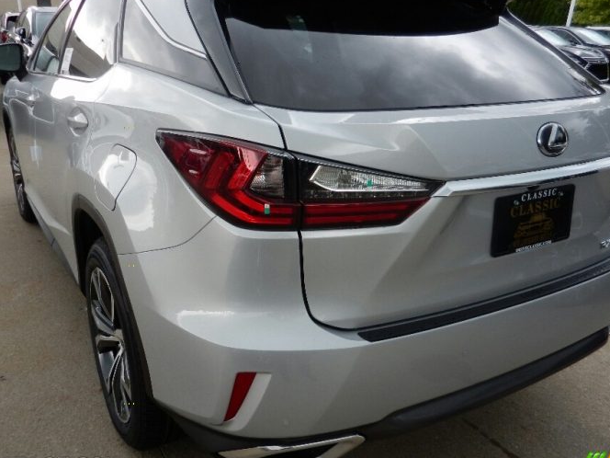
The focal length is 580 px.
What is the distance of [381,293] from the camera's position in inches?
58.9

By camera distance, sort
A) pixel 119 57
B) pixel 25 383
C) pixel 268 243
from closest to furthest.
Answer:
pixel 268 243, pixel 119 57, pixel 25 383

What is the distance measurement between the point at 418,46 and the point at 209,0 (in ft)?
2.17

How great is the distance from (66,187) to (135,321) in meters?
0.92

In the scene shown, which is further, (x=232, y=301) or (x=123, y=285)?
(x=123, y=285)

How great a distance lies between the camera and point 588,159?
1.74 meters

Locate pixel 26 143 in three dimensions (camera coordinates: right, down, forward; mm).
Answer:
(-1613, -492, 3345)

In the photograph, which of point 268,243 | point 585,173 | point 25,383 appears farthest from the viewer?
point 25,383

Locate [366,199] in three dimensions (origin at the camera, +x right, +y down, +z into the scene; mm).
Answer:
(151, -74, 1426)

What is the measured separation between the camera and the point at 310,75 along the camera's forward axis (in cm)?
161

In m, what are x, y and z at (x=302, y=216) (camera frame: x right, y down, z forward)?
(-0.01, -0.03, 1.41)

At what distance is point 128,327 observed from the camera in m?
1.79

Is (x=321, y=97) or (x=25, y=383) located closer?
(x=321, y=97)

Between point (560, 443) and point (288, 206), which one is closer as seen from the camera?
point (288, 206)

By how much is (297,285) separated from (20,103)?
2716 mm

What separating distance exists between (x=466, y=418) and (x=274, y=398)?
1239mm

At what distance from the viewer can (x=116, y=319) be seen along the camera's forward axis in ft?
6.67

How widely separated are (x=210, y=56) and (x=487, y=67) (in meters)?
0.90

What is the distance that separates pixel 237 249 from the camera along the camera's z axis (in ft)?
4.64

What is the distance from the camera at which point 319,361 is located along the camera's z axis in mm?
1431

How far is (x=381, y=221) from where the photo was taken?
4.73 ft

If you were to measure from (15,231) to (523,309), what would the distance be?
387cm

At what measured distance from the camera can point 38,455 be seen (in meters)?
2.13
